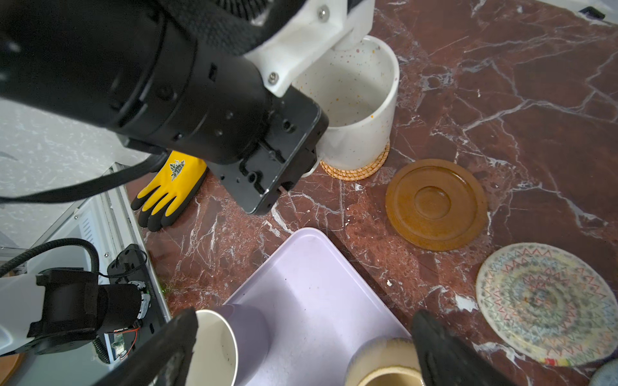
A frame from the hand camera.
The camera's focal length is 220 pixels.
Q1. My hand camera: how far up or down to the beige mug seen at (385, 362) from my aim? I need it in inches. Reply in plain English.
A1. In the gripper's own frame, the beige mug seen at (385, 362)'s up/down displacement from the approach line is 4.1 inches down.

Q2. If we only count the gripper's forward direction, how far is the brown coaster seen at (436, 201) from the fingertips? I need it in inches. Reply in plain English.
A2. To be level with the brown coaster seen at (436, 201), the gripper must still advance 7.0 inches.

Q3. Determine the left-right offset of the brown coaster seen at (436, 201) from the fingertips. I need it in inches. Reply in plain English.
A3. Measured left/right from the fingertips, the brown coaster seen at (436, 201) sits 6.5 inches right.

Q4. gripper has to go left to reach the beige mug seen at (385, 362)? Answer yes or no.
A4. No

Q5. How far forward, along the gripper's axis, is the beige mug seen at (385, 362) from the tips of the jaws? I need it in inches. Reply in plain English.
A5. The forward offset of the beige mug seen at (385, 362) from the gripper's fingertips along the gripper's pointing direction is 1.5 inches.

Q6. Exercise: find the lateral displacement from the fingertips to the lavender tray seen at (323, 310). I need it in inches. Reply in plain English.
A6. Taken left-right from the claw, the lavender tray seen at (323, 310) is located 1.0 inches right.

